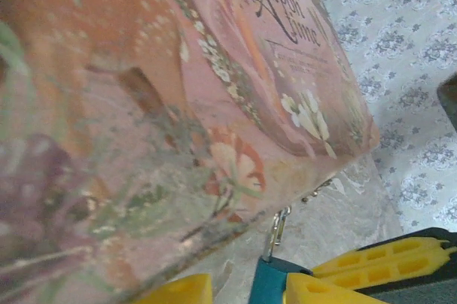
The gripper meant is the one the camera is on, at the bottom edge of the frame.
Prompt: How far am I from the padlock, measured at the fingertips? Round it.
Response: about 0.04 metres

